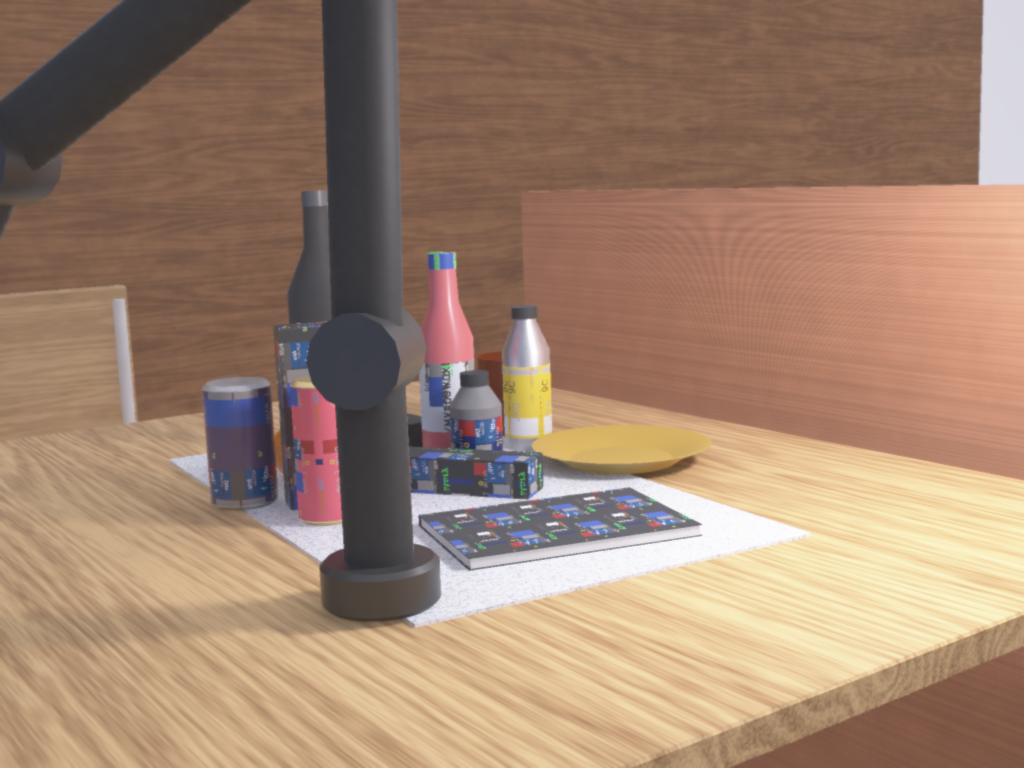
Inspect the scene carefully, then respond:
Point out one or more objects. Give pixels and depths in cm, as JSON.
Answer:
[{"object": "bottle", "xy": [526, 381], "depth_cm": 141.7}, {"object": "plate", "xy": [621, 447], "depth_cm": 141.5}]

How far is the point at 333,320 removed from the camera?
2.860ft

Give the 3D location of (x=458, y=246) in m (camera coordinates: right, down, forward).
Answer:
(-0.182, -0.467, 4.269)

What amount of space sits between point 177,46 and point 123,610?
16.48 inches

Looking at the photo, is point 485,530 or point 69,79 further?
point 485,530

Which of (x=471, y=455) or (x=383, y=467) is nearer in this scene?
(x=383, y=467)

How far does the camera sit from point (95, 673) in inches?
32.75

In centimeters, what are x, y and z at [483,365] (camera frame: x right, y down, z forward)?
(-3.4, -2.2, 151.8)

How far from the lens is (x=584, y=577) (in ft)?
3.22

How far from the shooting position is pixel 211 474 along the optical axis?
1.22m

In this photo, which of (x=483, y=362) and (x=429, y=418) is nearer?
(x=429, y=418)

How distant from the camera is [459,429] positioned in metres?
1.29

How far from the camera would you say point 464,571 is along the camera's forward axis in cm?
100.8

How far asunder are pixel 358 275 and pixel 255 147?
10.109 ft

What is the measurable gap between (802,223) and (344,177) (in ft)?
2.79

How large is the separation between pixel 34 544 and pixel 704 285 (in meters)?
0.95

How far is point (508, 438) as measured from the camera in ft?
4.73

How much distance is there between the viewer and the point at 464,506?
47.40 inches
